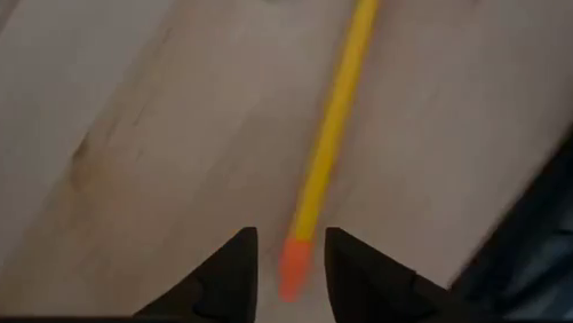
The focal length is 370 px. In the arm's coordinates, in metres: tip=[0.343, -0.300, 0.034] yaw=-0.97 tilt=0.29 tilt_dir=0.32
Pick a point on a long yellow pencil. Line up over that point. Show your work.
Long yellow pencil: pixel (299, 243)
Spot straight below the gripper: (279, 221)
Error right in the image ≈ 0.007 m
Error up in the image ≈ -0.008 m
Image right, in the arm's axes = (cos(yaw), sin(yaw)) = (cos(-0.97), sin(-0.97)) = (0.565, -0.825)
Image up, in the arm's axes = (-sin(yaw), cos(yaw)) = (0.825, 0.565)
Move = error right × image right + error up × image up = 0.007 × (0.565, -0.825) + (-0.008) × (0.825, 0.565) = (-0.003, -0.010) m
Goal = tip + move = (0.343, -0.300) + (-0.003, -0.010) = (0.340, -0.310) m
Length of the move = √((-0.003)² + (-0.010)²) = 0.010 m
Lined up before the move (within 0.02 m)? 0.010 < 0.02, so yes
